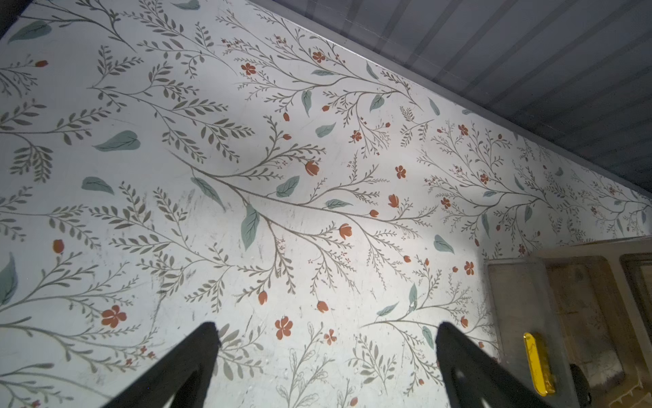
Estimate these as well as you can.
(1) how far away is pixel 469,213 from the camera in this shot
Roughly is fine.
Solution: 309 mm
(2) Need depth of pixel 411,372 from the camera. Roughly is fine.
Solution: 229 mm
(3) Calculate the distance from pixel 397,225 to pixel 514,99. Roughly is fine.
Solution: 323 mm
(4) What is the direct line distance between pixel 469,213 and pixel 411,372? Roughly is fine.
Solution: 198 mm
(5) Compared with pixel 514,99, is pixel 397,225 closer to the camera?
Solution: yes
